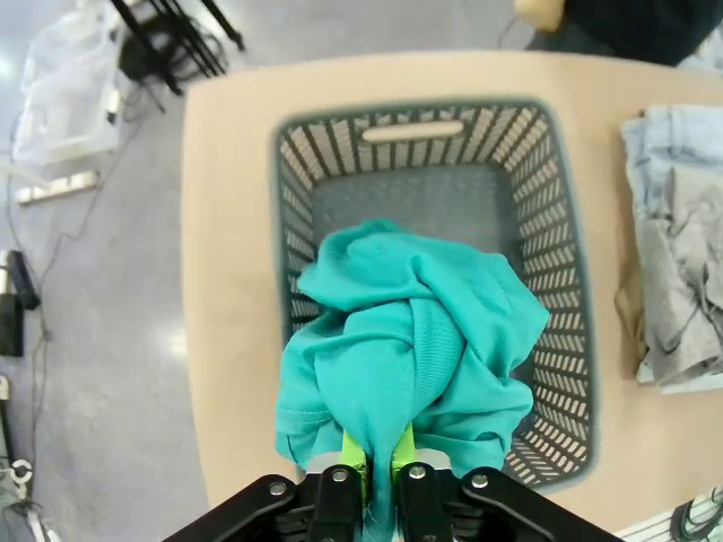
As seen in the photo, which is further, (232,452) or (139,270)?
(139,270)

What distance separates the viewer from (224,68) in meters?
1.252

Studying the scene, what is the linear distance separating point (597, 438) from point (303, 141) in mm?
335

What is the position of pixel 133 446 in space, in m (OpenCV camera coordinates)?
(-0.774, 0.584, 1.185)

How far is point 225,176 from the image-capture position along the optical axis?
16.23 inches

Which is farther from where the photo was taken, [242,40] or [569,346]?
[242,40]

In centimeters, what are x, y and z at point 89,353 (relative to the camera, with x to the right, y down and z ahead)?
(-94.4, 27.1, 121.2)

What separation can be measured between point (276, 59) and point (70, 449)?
63.83 inches

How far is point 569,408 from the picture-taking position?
1.014ft

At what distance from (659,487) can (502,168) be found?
46.7cm

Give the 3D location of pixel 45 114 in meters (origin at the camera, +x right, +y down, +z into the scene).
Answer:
(-1.199, -0.623, 1.156)

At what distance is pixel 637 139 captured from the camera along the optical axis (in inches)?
14.71

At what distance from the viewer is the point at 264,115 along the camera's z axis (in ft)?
1.383

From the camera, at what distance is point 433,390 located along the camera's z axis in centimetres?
12.3

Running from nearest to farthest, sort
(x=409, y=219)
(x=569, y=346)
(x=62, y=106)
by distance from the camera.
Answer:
(x=569, y=346) < (x=409, y=219) < (x=62, y=106)

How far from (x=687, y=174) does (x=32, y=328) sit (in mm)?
1872

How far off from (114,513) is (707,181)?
1857 mm

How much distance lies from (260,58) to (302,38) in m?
0.163

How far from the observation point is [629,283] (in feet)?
1.326

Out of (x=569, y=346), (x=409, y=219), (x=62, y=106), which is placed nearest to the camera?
(x=569, y=346)

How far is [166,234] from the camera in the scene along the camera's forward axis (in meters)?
1.245

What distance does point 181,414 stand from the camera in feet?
3.908

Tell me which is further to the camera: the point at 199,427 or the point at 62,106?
the point at 62,106
